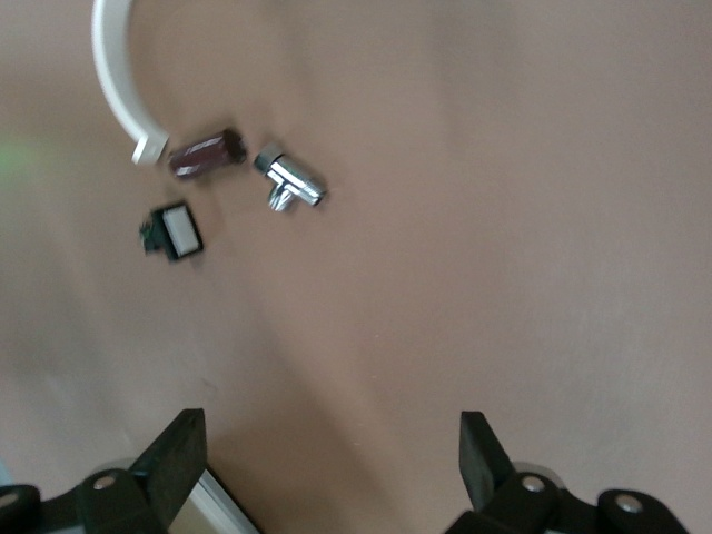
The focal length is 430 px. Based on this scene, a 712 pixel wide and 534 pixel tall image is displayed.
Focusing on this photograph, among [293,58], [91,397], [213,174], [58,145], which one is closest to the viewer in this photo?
[293,58]

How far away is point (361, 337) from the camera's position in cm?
37.6

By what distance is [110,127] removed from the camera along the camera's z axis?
39.2 cm

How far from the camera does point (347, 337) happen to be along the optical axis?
38.1cm

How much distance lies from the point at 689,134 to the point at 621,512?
24.6 cm

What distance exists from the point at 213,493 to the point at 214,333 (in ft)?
0.703

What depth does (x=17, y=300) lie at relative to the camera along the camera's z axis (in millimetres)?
534

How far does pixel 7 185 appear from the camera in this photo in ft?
1.529

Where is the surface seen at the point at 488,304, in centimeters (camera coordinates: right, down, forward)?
(9.8, 2.5, 32.6)

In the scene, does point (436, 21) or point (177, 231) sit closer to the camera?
point (436, 21)

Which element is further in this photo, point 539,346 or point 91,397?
point 91,397

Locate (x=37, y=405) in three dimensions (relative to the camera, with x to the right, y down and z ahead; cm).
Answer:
(-45.7, 19.0, 60.6)

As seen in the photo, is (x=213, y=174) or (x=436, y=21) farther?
(x=213, y=174)

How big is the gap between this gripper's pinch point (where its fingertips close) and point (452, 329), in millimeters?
199

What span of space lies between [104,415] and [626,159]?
2.082 feet

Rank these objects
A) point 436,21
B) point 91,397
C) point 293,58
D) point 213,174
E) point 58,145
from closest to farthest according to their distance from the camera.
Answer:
point 436,21, point 293,58, point 213,174, point 58,145, point 91,397

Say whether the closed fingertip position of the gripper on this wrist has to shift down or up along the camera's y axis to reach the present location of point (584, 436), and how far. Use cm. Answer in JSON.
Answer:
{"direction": "down", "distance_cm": 6.8}

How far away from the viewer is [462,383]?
358 mm

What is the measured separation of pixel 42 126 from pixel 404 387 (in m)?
0.429

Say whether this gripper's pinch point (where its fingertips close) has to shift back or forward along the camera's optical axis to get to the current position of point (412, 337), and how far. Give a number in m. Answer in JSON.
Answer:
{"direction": "forward", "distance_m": 0.195}

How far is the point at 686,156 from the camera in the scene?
0.830 ft

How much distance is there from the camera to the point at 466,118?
0.941ft

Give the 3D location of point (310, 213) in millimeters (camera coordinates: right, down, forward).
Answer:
(-39, -48, 351)

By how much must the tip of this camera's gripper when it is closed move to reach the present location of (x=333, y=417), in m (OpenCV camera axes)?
(-0.015, 0.080, 0.257)

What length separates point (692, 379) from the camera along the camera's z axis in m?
0.295

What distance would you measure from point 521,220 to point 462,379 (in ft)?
0.461

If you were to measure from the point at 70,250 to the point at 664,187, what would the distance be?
544 mm
